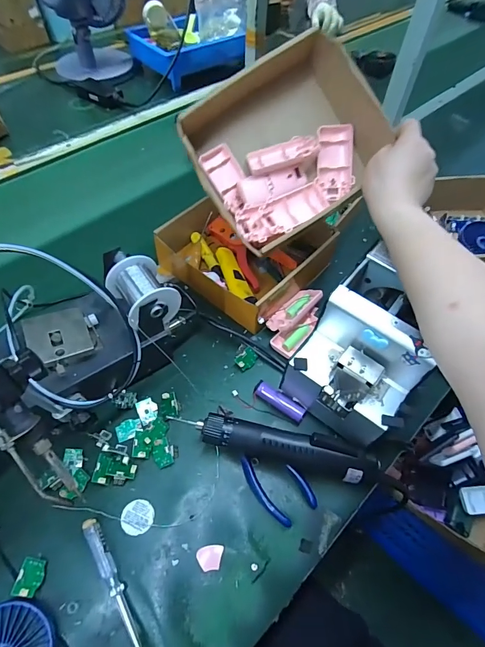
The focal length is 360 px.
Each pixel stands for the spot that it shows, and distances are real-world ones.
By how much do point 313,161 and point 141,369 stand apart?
1.190ft

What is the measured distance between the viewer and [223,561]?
37.3 centimetres

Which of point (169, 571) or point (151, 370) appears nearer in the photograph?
point (169, 571)

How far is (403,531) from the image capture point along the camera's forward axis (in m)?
0.873

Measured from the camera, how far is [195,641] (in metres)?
0.338

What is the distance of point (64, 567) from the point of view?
36.8 cm

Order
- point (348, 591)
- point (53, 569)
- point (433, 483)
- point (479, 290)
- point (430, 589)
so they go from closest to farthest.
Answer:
1. point (479, 290)
2. point (53, 569)
3. point (433, 483)
4. point (430, 589)
5. point (348, 591)

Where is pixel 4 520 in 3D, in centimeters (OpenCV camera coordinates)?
(-25.6, 21.2, 38.9)

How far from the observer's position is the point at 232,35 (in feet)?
3.089

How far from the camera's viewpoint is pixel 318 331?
0.428m

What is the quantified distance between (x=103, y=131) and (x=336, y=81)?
1.929 ft

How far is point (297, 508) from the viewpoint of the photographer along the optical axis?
1.320 feet

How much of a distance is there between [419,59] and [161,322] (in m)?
0.711

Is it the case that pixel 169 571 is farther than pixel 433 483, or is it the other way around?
pixel 433 483

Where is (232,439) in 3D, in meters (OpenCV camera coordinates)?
(-0.011, 0.127, 0.397)

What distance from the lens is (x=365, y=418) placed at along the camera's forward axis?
1.246ft

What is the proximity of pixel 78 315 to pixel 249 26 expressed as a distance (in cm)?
89.6

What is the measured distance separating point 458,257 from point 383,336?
9.9 centimetres

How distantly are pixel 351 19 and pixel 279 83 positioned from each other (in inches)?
40.12

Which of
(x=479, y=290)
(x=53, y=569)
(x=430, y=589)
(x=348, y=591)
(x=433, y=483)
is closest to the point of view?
(x=479, y=290)

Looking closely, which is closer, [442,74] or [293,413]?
[293,413]

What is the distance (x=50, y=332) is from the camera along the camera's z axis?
0.412 metres

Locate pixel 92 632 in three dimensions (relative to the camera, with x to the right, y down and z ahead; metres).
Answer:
(-0.140, 0.289, 0.338)
